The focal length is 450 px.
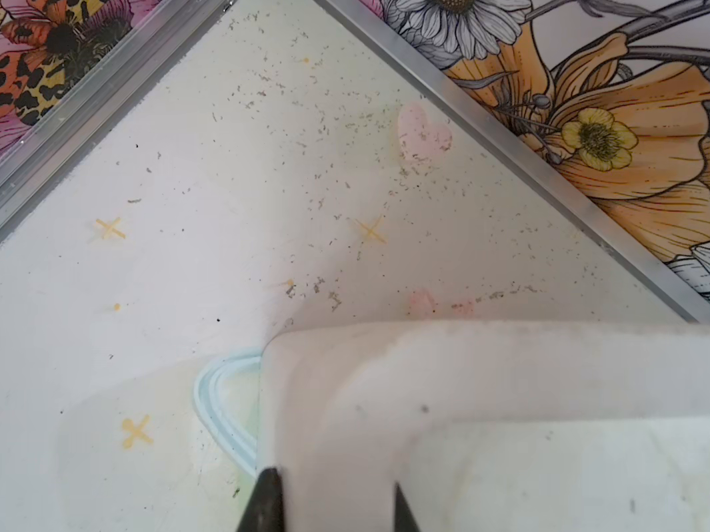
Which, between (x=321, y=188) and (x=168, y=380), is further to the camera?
(x=321, y=188)

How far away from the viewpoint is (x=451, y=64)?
1.306 ft

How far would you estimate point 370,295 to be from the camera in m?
0.35

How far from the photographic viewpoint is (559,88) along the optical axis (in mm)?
354

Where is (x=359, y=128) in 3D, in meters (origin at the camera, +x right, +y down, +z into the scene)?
(0.002, -0.109, 0.374)

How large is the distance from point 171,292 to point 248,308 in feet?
0.19

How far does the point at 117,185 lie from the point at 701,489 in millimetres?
358

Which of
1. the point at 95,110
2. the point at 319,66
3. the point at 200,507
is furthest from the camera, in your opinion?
the point at 319,66

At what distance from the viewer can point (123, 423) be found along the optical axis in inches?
11.95

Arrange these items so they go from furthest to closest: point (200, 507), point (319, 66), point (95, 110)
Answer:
point (319, 66), point (95, 110), point (200, 507)

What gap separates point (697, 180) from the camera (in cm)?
34.1

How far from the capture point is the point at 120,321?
313 mm

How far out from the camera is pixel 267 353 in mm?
322

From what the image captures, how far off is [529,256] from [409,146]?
5.25 inches

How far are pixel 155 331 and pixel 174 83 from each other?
7.33 inches

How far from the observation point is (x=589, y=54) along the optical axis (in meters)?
0.32

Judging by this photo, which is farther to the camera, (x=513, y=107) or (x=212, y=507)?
(x=513, y=107)

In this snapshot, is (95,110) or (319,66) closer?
(95,110)

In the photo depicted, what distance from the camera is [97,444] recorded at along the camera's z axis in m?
0.30

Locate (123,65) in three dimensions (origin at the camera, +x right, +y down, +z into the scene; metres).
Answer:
(-0.188, -0.152, 0.347)

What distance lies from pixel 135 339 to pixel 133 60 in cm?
20.9

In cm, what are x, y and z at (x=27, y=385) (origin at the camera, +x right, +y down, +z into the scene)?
(-22.2, 7.5, 29.7)

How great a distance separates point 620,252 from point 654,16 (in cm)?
18.8
